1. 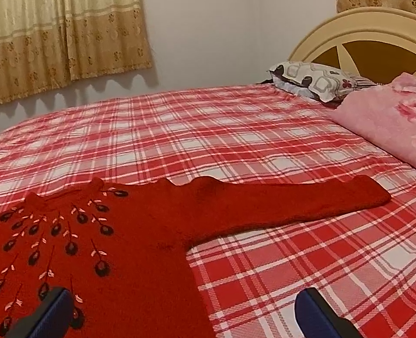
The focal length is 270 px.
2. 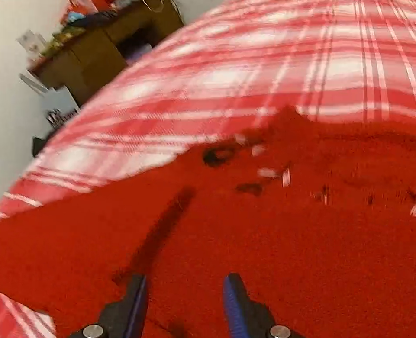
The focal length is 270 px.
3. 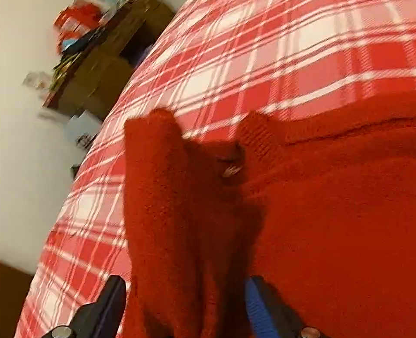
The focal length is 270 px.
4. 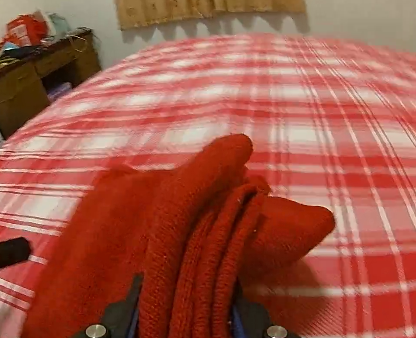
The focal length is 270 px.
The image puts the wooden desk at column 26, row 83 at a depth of 145.4 cm.
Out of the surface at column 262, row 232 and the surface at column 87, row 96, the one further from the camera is the surface at column 87, row 96.
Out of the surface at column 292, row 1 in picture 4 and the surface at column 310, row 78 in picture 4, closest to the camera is the surface at column 310, row 78 in picture 4.
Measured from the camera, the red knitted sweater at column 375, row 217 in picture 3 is 9.6 cm away.
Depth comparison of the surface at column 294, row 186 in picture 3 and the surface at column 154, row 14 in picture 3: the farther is the surface at column 154, row 14 in picture 3.
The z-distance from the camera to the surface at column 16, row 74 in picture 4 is 135.9 cm.
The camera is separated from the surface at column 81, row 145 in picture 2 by 34.7 cm.
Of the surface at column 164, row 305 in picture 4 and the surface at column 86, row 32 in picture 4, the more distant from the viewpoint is the surface at column 86, row 32 in picture 4.
